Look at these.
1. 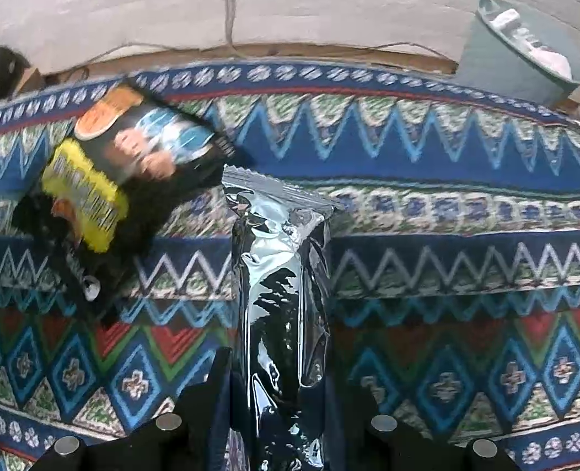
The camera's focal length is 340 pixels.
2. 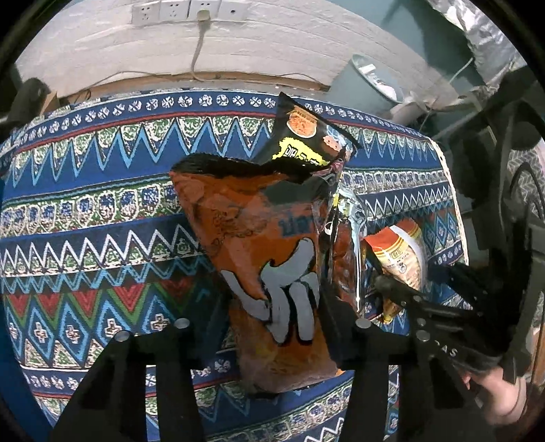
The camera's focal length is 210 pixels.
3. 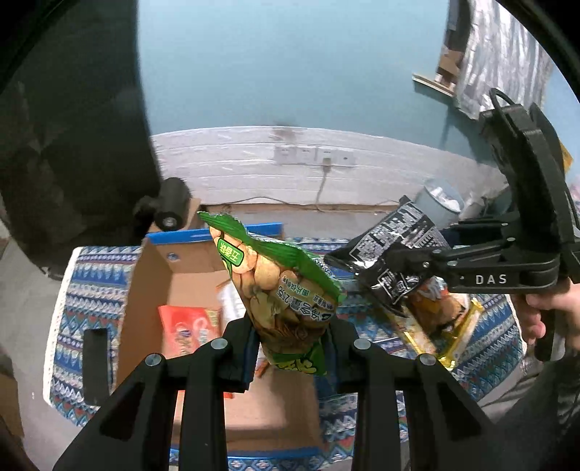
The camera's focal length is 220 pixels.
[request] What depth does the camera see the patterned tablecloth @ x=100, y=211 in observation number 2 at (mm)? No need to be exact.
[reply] 112
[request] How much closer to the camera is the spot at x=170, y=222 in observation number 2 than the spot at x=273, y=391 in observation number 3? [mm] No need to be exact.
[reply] 139
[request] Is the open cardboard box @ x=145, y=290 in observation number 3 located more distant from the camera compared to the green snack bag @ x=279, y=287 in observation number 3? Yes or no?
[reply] yes
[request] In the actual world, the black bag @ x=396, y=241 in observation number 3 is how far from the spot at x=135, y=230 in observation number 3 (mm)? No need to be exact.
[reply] 832
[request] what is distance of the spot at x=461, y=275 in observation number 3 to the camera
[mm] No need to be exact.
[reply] 105
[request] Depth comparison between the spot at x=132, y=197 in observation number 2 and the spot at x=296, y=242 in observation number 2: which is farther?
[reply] spot at x=132, y=197 in observation number 2
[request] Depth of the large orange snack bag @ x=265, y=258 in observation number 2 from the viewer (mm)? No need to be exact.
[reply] 87
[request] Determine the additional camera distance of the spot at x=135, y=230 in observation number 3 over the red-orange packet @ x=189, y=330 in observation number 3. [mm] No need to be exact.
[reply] 391
